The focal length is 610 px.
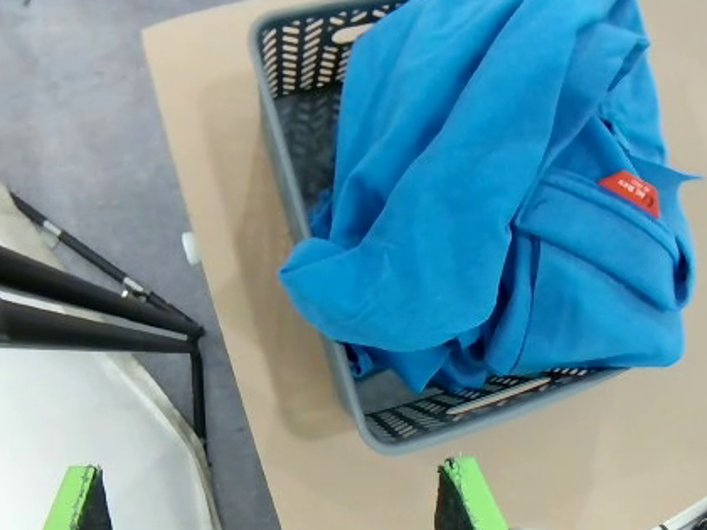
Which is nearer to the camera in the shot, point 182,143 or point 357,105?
point 357,105

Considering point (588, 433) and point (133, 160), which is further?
point (133, 160)

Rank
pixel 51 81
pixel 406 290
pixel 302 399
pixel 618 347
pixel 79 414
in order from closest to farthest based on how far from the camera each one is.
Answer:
pixel 406 290, pixel 618 347, pixel 302 399, pixel 79 414, pixel 51 81

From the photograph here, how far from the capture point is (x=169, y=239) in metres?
1.359

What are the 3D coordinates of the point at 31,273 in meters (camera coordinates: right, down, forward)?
(-0.196, 0.003, 0.337)

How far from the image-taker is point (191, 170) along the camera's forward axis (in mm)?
493

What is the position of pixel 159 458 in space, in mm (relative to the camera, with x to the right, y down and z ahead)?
(-345, 344, 1014)

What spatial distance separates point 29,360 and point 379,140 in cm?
76.0

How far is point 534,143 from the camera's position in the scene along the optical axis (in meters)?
0.306

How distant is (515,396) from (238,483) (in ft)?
3.361

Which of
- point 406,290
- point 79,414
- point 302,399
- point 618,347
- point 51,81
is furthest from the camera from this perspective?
point 51,81

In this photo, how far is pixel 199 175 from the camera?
19.44 inches

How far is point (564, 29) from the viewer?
0.291m

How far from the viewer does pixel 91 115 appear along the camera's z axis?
4.494ft

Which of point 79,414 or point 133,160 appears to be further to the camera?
point 133,160

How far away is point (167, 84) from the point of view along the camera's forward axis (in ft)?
1.645

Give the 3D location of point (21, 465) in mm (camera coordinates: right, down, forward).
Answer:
(-385, 231, 611)

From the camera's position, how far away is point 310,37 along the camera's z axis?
431 mm

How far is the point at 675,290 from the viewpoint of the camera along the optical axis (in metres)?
0.368

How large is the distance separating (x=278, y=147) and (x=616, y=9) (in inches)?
10.12

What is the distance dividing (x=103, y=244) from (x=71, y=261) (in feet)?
0.280

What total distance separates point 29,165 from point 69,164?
107 millimetres

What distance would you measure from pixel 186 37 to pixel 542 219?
354 mm
